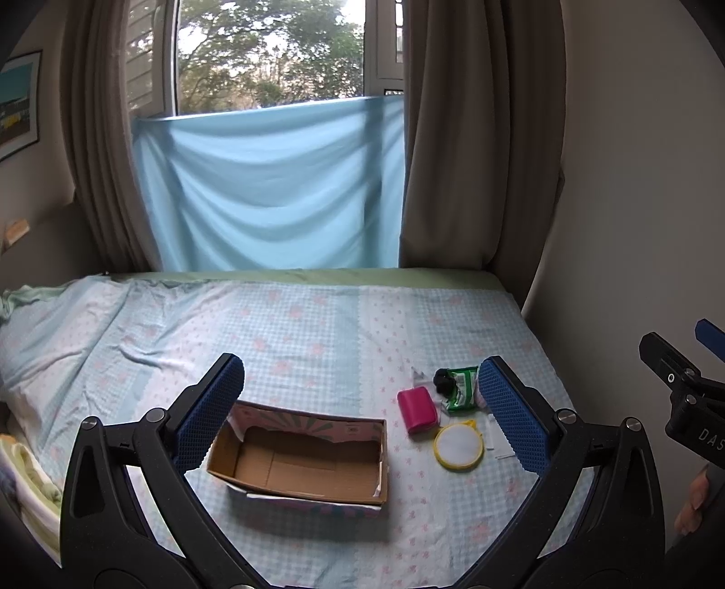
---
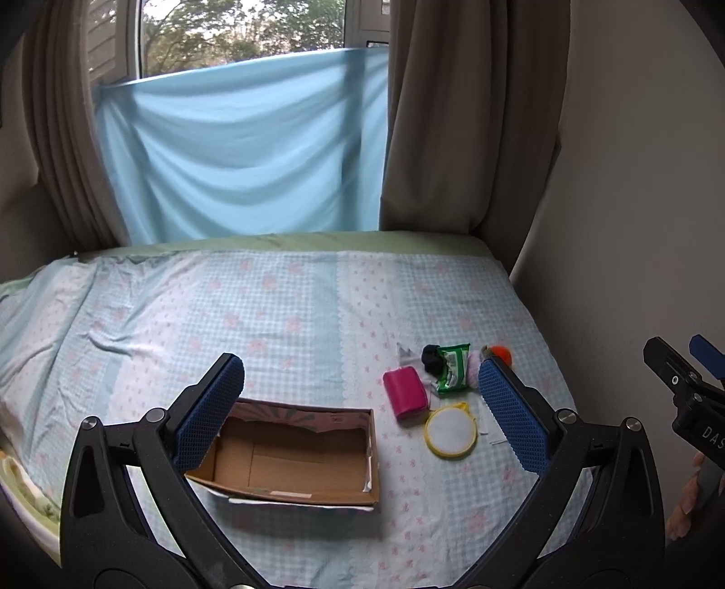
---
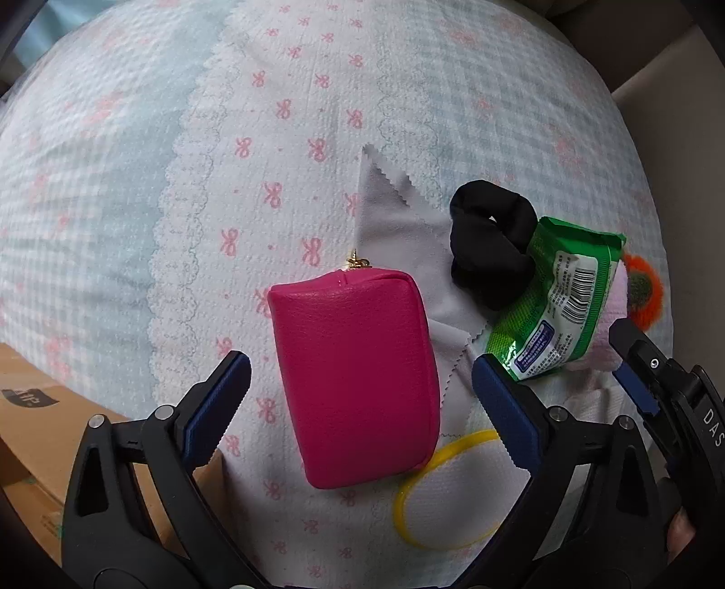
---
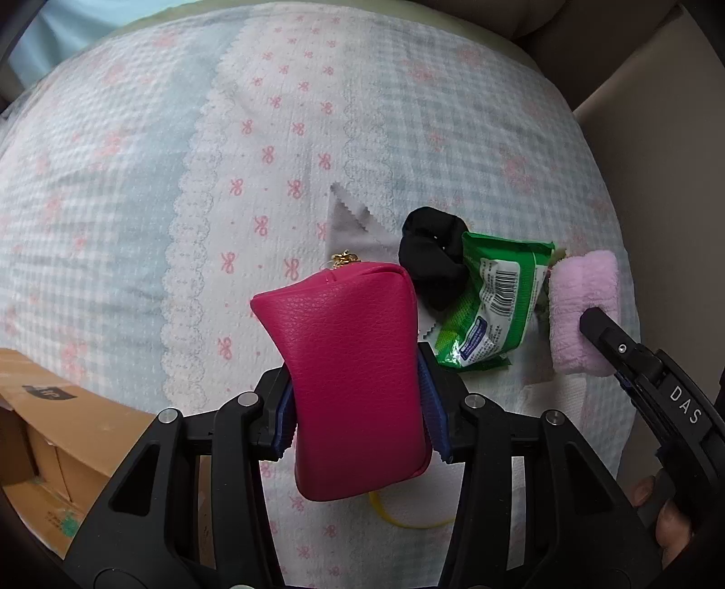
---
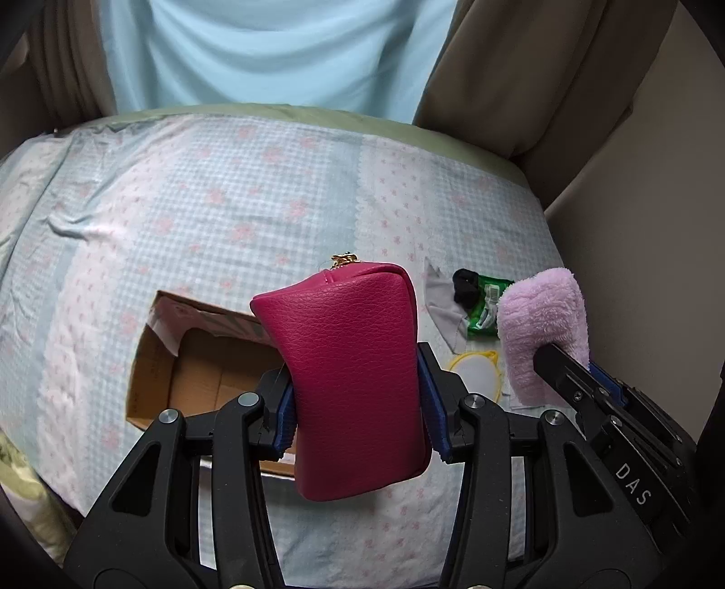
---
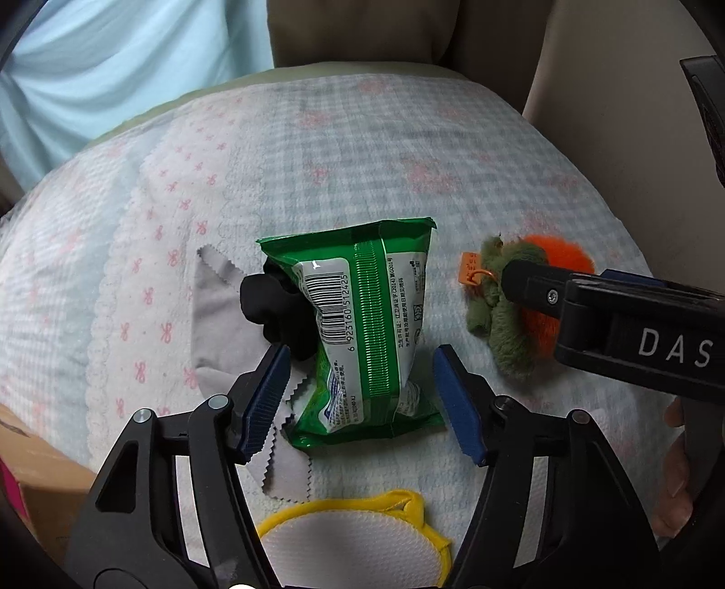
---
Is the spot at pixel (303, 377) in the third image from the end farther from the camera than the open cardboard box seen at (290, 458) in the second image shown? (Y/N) N.
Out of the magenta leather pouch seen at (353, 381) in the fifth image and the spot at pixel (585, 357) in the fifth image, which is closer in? The magenta leather pouch seen at (353, 381) in the fifth image.
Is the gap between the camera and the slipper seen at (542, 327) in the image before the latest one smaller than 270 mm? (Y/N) Y.
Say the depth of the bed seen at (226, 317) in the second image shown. Around 666 mm.
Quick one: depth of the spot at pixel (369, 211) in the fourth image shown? Around 210 mm.
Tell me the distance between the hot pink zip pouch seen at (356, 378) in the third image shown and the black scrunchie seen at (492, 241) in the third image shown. Around 92 mm.
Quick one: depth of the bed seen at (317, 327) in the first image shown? Around 797 mm.
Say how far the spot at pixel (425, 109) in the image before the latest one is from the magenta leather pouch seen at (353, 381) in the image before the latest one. Around 832 mm.
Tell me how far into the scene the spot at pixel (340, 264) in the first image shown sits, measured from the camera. Around 1291 mm.
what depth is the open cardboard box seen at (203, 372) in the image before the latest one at Around 337 mm.
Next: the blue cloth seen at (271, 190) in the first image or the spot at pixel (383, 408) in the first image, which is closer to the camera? The spot at pixel (383, 408) in the first image.
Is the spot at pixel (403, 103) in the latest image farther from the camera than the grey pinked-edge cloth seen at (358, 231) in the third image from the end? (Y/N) Y.
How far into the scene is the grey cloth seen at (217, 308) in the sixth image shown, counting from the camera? Around 168 mm.
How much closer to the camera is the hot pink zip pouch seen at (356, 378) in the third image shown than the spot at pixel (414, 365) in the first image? 578 mm.
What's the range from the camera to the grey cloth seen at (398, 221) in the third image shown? Around 156 mm.
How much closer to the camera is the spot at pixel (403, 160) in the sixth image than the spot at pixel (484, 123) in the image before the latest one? 428 mm.
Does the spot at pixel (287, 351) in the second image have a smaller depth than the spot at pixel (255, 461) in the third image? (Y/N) N.
